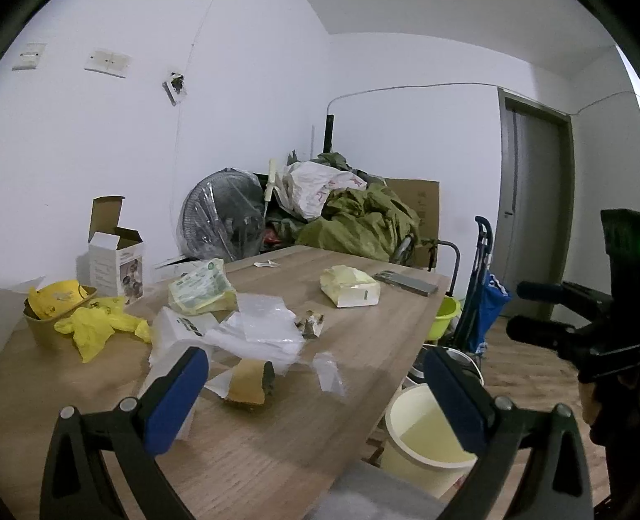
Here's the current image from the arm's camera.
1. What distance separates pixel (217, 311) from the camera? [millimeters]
Around 434 millimeters
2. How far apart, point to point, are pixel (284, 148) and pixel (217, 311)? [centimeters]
Around 137.7 centimeters
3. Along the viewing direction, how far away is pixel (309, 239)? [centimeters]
Around 101.8 centimeters
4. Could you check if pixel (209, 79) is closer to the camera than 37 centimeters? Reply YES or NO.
NO
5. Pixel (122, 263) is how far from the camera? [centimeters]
Around 37.2 centimeters
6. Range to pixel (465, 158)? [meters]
Around 1.777 meters
